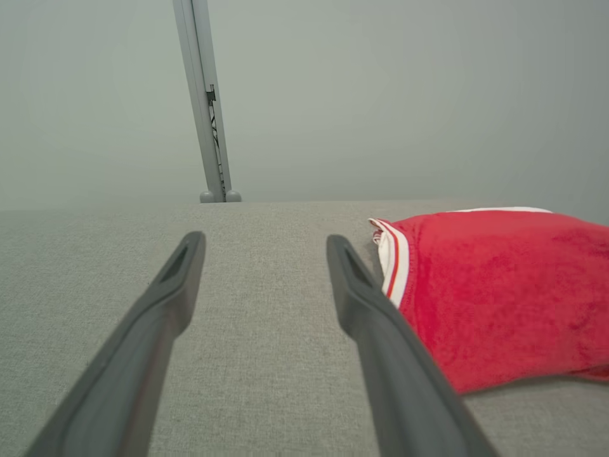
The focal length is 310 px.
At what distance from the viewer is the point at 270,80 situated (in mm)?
664

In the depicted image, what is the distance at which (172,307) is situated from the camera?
74 millimetres

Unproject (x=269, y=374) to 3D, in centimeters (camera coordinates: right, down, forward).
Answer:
(-2.7, 11.0, 23.5)

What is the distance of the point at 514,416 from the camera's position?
0.221 metres

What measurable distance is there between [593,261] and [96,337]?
1.354 ft

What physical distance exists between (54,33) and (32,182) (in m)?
0.429

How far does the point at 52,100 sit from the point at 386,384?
0.946 m

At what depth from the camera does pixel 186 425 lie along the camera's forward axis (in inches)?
8.04

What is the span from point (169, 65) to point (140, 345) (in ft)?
2.437

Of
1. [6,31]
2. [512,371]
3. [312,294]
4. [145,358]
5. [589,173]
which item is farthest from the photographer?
[589,173]

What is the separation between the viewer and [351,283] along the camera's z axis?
0.286 ft

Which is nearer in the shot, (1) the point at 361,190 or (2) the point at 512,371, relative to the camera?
(2) the point at 512,371

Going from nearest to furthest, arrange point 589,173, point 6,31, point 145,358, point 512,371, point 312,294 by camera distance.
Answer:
1. point 145,358
2. point 512,371
3. point 312,294
4. point 6,31
5. point 589,173

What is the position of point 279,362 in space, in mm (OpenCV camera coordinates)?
(-20, 105, 244)

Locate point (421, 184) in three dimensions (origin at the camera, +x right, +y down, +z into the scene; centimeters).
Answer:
(28.0, -10.8, 78.9)

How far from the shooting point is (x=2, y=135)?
2.383 ft

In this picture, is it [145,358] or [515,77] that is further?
[515,77]

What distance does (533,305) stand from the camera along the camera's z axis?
0.808 ft

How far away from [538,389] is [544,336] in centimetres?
4.0

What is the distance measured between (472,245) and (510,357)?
0.091m

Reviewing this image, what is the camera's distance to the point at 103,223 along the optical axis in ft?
1.417

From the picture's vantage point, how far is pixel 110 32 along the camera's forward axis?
1.984ft

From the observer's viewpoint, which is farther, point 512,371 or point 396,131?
point 396,131
